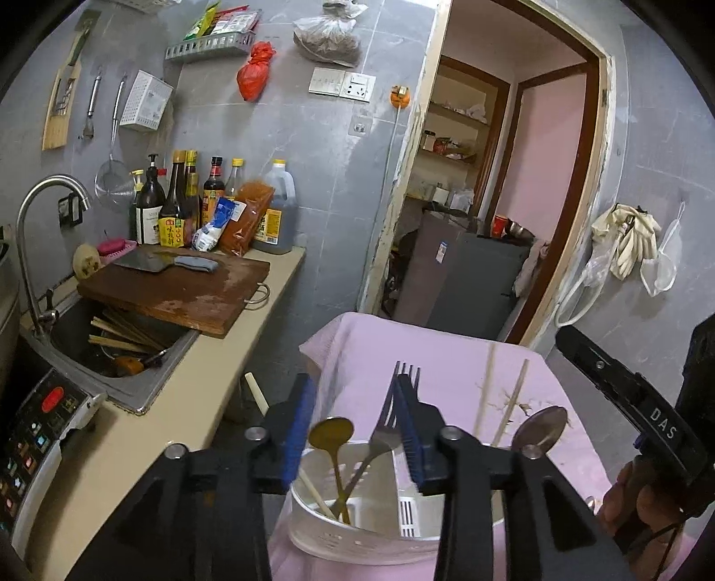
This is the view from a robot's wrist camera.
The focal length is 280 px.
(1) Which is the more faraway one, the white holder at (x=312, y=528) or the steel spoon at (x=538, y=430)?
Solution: steel spoon
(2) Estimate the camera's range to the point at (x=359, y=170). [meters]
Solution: 0.692
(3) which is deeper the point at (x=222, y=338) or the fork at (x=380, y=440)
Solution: point at (x=222, y=338)
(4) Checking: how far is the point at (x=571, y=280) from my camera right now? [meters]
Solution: 0.808
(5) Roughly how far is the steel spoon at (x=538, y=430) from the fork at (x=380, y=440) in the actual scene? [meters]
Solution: 0.122
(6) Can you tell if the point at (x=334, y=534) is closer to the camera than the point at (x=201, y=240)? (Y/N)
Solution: Y.
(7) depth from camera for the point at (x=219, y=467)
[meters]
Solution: 0.064
